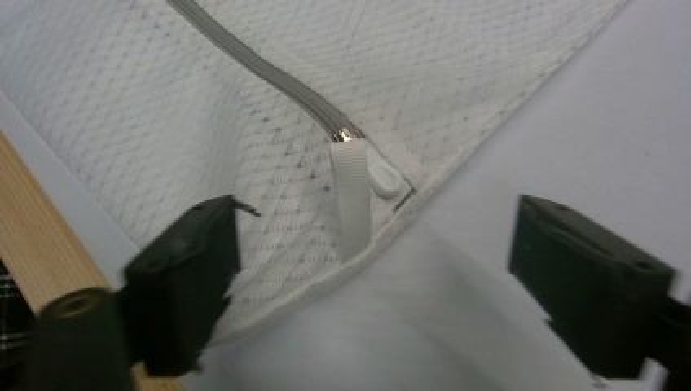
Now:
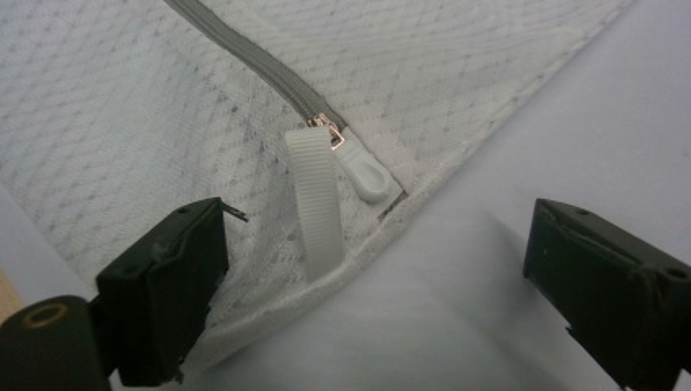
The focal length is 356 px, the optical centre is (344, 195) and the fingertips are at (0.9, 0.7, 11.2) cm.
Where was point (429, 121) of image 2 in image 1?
[431, 132]
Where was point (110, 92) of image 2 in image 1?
[169, 115]
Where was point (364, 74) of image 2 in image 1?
[377, 95]
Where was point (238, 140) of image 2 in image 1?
[272, 150]
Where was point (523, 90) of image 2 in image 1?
[509, 105]
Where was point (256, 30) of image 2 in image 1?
[287, 62]
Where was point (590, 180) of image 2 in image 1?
[568, 177]
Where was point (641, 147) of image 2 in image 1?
[610, 149]
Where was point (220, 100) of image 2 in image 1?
[258, 121]
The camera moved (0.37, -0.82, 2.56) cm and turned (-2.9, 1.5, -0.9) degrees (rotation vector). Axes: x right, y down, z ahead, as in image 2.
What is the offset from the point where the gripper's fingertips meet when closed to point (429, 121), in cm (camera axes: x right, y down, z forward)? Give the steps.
Match in image 1: (431, 132)
Lens distortion: small
Without the rotation = (431, 132) rotated by (2.9, -1.5, 0.9) degrees = (423, 115)
Parallax in x = 423 − 429 = -6 px, too small to triangulate
Depth by eye ≈ 12.3 cm
Right of the camera = (x − centre x) × depth ÷ focal length = (429 − 344) × 12.3 ÷ 356 = 2.9 cm
Down from the camera = (y − centre y) × depth ÷ focal length = (121 − 195) × 12.3 ÷ 356 = -2.6 cm
From the fingertips = (right, down, depth) − fingertips = (2.9, -2.6, 12.3) − (0.9, 0.7, 11.2) = (2.0, -3.3, 1.1) cm
Between the fingers? no
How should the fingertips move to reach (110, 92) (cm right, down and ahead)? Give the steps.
Match in image 1: (169, 115)
Lens distortion: small
Without the rotation = (169, 115) rotated by (2.9, -1.5, 0.9) degrees = (156, 92)
Parallax in x = 156 − 110 = 46 px
Pixels from centre = 156 − 344 = -188 px
Depth = (focal length × move right − pixels from centre × move ahead) ÷ parallax = (356 × 0.37 − (-188) × 2.56) ÷ 46 = (131.72 − (-481.28)) ÷ 46 = 613 ÷ 46 = 13.3 cm
Right of the camera ≈ -8.9 cm
Down from the camera ≈ -3.9 cm
From the fingertips = (right, down, depth) − fingertips = (-8.9, -3.9, 13.3) − (0.9, 0.7, 11.2) = (-9.8, -4.6, 2.1) cm
Between the fingers? no
